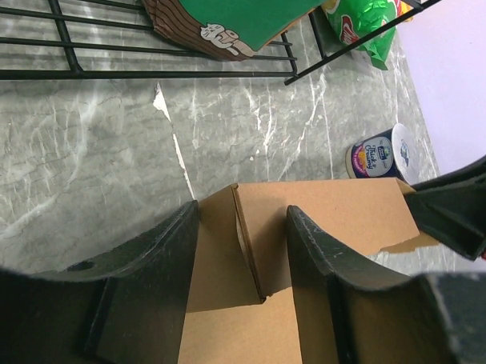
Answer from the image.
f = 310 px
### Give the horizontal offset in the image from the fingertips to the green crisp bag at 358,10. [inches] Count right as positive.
4.4

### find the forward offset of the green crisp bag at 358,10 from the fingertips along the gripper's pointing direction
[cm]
26.8

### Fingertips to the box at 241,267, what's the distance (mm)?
27

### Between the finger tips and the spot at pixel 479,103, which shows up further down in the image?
the finger tips

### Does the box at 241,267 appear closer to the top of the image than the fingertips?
no

